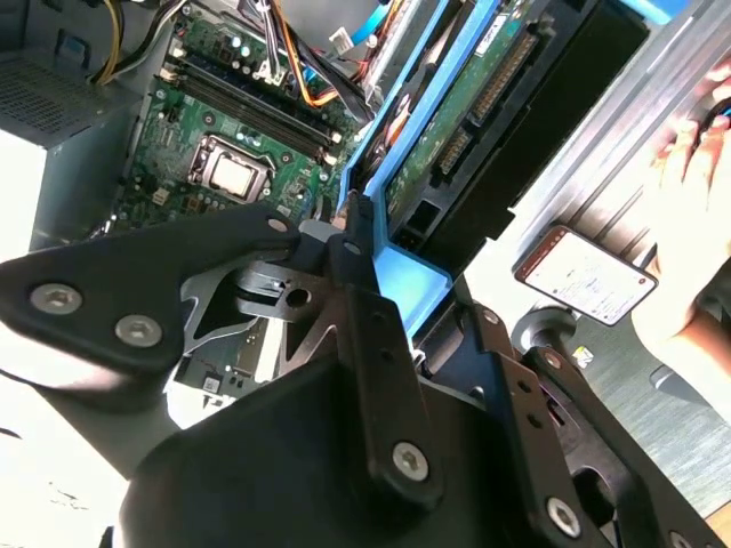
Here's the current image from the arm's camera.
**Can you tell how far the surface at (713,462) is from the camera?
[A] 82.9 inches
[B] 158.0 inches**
[A]

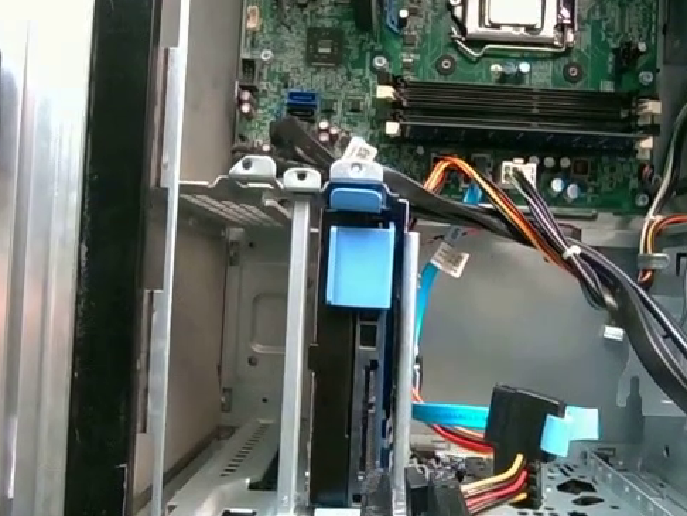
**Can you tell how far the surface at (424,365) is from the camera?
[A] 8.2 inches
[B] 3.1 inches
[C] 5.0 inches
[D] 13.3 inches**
[D]

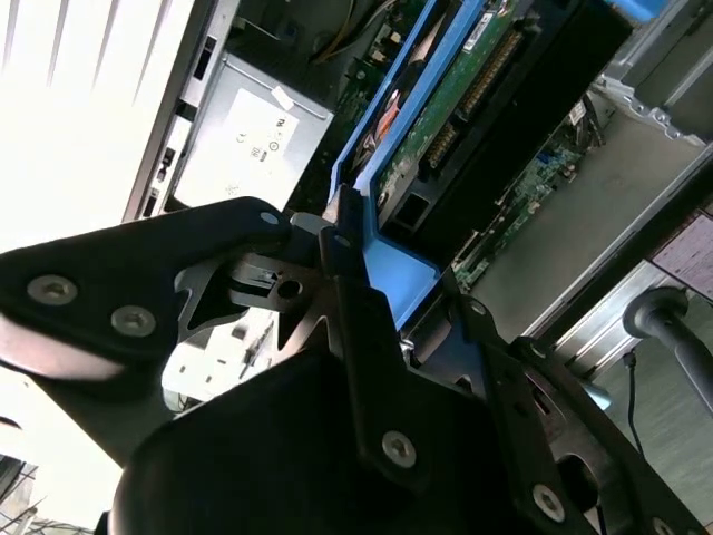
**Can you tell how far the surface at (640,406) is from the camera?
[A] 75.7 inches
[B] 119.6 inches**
[A]

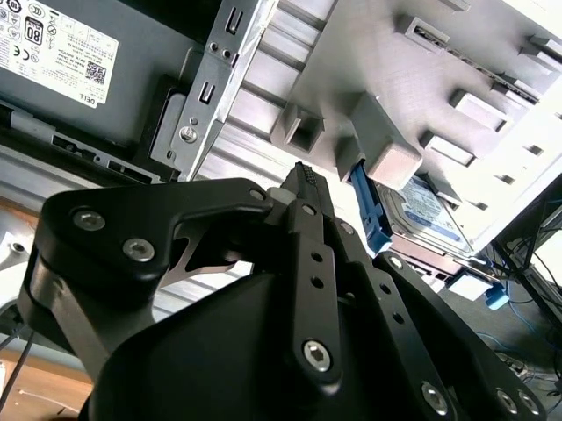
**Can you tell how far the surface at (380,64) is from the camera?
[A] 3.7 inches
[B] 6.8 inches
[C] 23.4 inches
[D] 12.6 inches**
[D]

